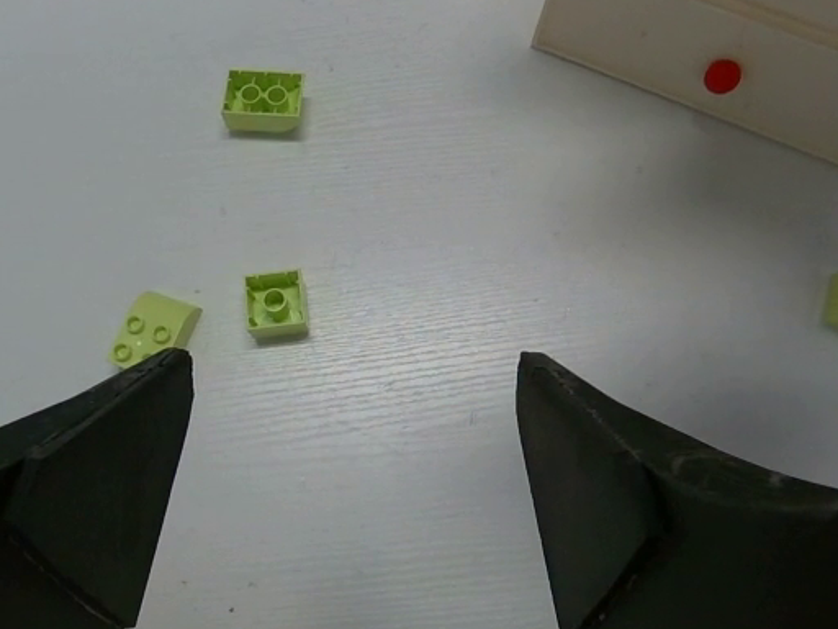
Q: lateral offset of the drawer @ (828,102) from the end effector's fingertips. 25.9cm right
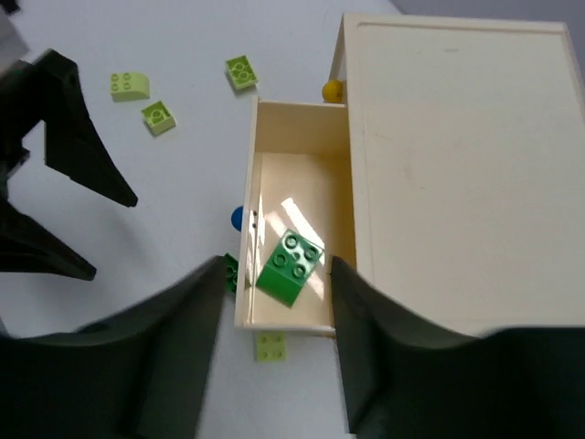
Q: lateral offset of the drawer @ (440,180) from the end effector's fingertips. 9.9cm right
